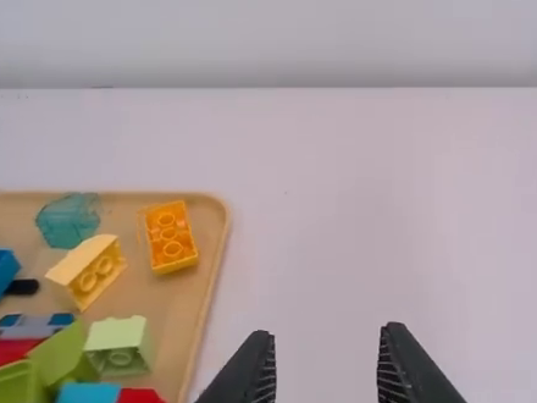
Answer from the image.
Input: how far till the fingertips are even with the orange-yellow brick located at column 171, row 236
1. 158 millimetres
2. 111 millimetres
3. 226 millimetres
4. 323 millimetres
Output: 3. 226 millimetres
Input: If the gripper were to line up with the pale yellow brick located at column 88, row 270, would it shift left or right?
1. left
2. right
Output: 1. left
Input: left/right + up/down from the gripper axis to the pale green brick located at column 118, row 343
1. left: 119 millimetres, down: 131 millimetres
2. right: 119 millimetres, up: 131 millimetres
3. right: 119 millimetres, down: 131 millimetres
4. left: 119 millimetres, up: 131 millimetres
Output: 1. left: 119 millimetres, down: 131 millimetres
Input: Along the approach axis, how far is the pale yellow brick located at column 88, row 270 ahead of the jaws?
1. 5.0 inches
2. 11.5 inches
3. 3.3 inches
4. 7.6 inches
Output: 4. 7.6 inches
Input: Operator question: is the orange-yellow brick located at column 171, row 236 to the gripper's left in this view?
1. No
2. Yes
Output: 2. Yes
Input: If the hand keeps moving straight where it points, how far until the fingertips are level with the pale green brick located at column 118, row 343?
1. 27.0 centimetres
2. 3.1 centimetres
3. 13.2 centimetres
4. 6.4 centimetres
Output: 3. 13.2 centimetres
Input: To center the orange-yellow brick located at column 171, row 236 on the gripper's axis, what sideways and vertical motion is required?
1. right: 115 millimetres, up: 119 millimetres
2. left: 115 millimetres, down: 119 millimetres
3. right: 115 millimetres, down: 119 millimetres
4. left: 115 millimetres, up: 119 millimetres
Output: 2. left: 115 millimetres, down: 119 millimetres
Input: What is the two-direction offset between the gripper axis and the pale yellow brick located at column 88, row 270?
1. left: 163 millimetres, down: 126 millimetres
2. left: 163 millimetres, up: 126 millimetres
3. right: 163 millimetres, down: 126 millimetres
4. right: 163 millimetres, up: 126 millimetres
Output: 1. left: 163 millimetres, down: 126 millimetres
